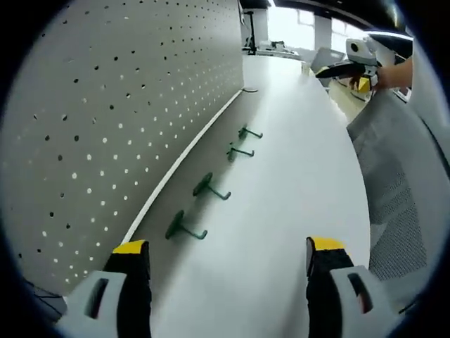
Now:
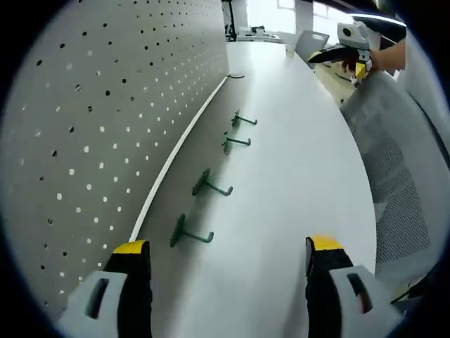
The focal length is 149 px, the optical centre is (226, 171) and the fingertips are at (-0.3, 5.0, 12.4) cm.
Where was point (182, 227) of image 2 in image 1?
[180, 222]
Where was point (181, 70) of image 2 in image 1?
[196, 81]
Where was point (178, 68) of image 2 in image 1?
[193, 79]
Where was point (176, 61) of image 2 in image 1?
[191, 72]
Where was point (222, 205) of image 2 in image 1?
[219, 208]
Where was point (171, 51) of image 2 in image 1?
[188, 63]
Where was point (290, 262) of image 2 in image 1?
[288, 264]
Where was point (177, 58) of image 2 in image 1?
[193, 70]
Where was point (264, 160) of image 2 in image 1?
[264, 170]
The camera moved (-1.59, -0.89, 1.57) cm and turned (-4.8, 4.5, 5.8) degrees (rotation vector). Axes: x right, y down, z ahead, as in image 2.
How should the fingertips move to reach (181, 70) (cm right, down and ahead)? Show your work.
In image 1: (196, 81)
Lens distortion: too large to triangulate
Depth by eye ≈ 20.5 cm
Right of the camera ≈ -7.8 cm
Down from the camera ≈ -17.4 cm
Offset = (right, down, depth) - fingertips = (-7.8, -17.4, 20.5) - (-0.3, 5.0, 12.4) = (-7.5, -22.4, 8.1) cm
If I closed now, would that point be between the fingertips? no
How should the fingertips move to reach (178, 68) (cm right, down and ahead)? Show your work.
In image 1: (193, 79)
Lens distortion: too large to triangulate
Depth by eye ≈ 19.3 cm
Right of the camera ≈ -8.0 cm
Down from the camera ≈ -17.0 cm
Offset = (right, down, depth) - fingertips = (-8.0, -17.0, 19.3) - (-0.3, 5.0, 12.4) = (-7.7, -22.0, 6.9) cm
If I closed now, would that point be between the fingertips? no
